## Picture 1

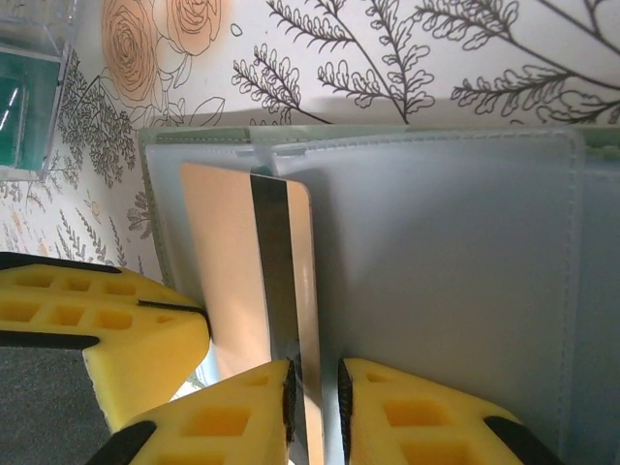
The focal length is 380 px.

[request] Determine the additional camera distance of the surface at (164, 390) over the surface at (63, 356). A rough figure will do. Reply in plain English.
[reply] The surface at (164, 390) is farther from the camera than the surface at (63, 356) by 0.02m.
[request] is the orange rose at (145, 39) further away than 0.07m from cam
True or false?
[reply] True
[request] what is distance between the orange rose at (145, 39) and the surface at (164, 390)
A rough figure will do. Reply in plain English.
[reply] A string stretched from the orange rose at (145, 39) to the surface at (164, 390) would measure 0.11m.
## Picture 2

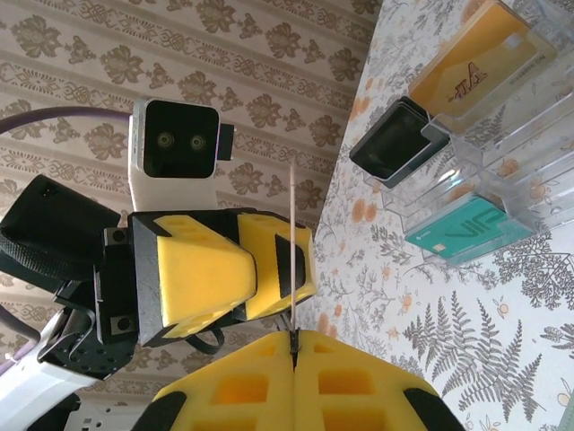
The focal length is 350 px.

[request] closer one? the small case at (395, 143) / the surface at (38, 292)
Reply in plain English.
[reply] Of the small case at (395, 143) and the surface at (38, 292), nearest the camera position is the small case at (395, 143).
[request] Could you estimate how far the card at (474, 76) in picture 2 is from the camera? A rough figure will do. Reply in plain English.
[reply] The range from the camera to the card at (474, 76) in picture 2 is 0.25m.
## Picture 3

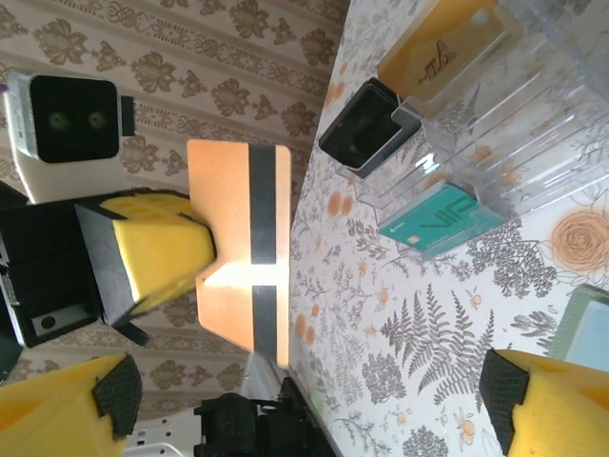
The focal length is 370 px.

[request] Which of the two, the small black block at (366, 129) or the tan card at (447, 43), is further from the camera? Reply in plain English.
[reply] Measured from the camera, the farther of the small black block at (366, 129) and the tan card at (447, 43) is the small black block.
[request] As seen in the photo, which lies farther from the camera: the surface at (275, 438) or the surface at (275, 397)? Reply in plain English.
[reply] Of the two, the surface at (275, 438) and the surface at (275, 397), the farther is the surface at (275, 397).
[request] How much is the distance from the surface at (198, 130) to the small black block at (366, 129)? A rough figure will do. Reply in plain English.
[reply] A straight line from the surface at (198, 130) to the small black block at (366, 129) would be 0.44m long.
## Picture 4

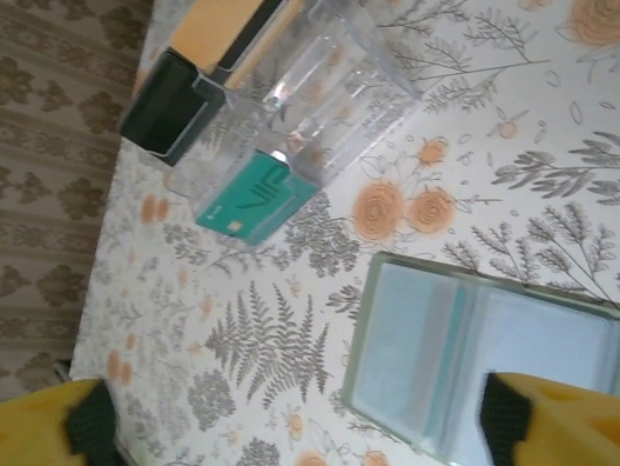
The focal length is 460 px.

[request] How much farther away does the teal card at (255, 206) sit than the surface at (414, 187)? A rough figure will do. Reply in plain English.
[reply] The teal card at (255, 206) is more remote from the camera than the surface at (414, 187) by 0.06m.
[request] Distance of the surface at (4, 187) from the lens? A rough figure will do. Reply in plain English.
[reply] The surface at (4, 187) has a depth from the camera of 0.64m.
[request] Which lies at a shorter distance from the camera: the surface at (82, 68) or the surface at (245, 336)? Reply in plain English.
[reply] Of the surface at (82, 68) and the surface at (245, 336), nearest the camera position is the surface at (245, 336).
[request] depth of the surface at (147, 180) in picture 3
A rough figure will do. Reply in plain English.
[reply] The camera sees the surface at (147, 180) in picture 3 at a depth of 0.66m.
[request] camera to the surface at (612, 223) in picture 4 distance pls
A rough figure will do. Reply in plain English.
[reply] From the look of it, the surface at (612, 223) in picture 4 is 0.22m from the camera.
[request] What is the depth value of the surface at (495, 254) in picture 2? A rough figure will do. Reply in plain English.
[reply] In camera coordinates, the surface at (495, 254) in picture 2 has a depth of 0.31m.
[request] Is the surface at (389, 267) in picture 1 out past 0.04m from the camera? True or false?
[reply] True
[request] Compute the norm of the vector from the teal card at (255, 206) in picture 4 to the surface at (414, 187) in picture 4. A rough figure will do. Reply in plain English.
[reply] As the crow flies, the teal card at (255, 206) in picture 4 to the surface at (414, 187) in picture 4 is 0.13m.
